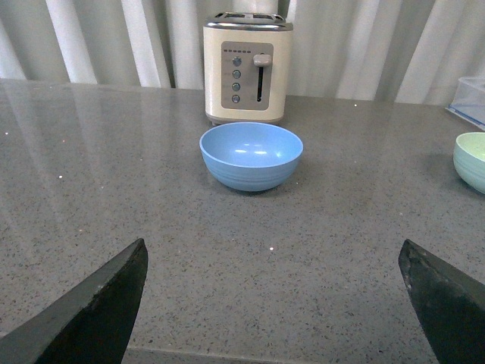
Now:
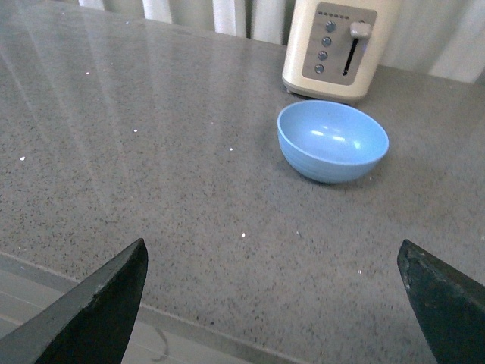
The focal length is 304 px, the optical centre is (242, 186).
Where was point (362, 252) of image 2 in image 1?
[297, 245]
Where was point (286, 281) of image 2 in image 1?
[226, 285]
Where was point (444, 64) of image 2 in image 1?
[346, 87]
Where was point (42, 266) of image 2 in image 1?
out of view
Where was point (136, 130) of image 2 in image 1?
[61, 176]
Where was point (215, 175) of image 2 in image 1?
[146, 203]
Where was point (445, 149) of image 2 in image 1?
[358, 150]
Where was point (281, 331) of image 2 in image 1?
[226, 333]
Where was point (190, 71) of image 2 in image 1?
[117, 120]
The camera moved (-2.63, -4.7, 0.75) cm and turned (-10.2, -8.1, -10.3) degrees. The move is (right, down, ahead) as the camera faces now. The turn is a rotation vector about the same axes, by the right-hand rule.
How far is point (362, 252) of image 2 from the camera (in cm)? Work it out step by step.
Match in image 1: (297, 245)
Lens distortion: small
With the camera's turn undone = (297, 245) rotated by (10.2, 8.1, 10.3) degrees = (334, 204)
Parallax in y = 204 − 252 = -48 px
Pixels from centre = 204 − 186 = 18 px
Depth = (focal length × move down − pixels from centre × move ahead) ÷ parallax = (304 × (-4.7) − 18 × 0.75) ÷ (-48) = (-1428.8 − 13.5) ÷ (-48) = -1442.3 ÷ (-48) = 30.0 cm
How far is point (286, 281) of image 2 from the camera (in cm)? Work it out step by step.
Match in image 1: (226, 285)
Lens distortion: small
With the camera's turn undone = (226, 285) rotated by (10.2, 8.1, 10.3) degrees = (257, 228)
Parallax in y = 228 − 281 = -53 px
Pixels from centre = 228 − 186 = 42 px
Depth = (focal length × move down − pixels from centre × move ahead) ÷ parallax = (304 × (-4.7) − 42 × 0.75) ÷ (-53) = (-1428.8 − 31.5) ÷ (-53) = -1460.3 ÷ (-53) = 27.6 cm
